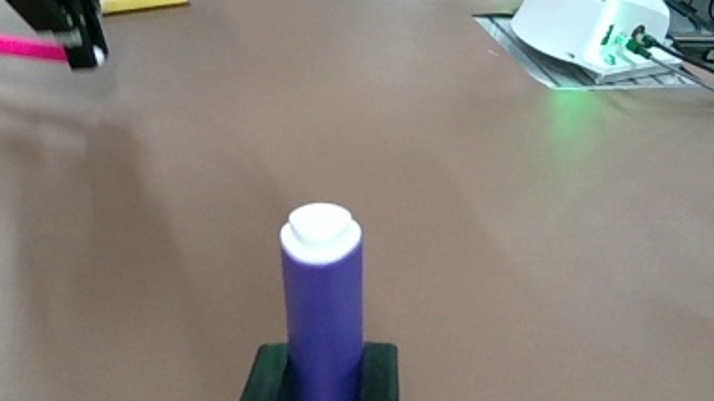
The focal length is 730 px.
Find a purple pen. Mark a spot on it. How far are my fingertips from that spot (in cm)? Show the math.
Where the fingertips would meet: at (324, 387), depth ≈ 16.4 cm
Purple pen: at (319, 237), depth ≈ 13.1 cm
Forward = object depth - fingertip depth = 13.1 - 16.4 = -3.3 cm
Right of the fingertips ≈ 0.1 cm
Down from the fingertips ≈ -4.0 cm
Total distance = √(forward² + right² + down²) = √((-3.3)² + 0.1² + (-4.0)²) = 5.2 cm
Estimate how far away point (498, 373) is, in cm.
47.2
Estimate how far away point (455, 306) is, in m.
0.518
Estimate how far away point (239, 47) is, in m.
0.789
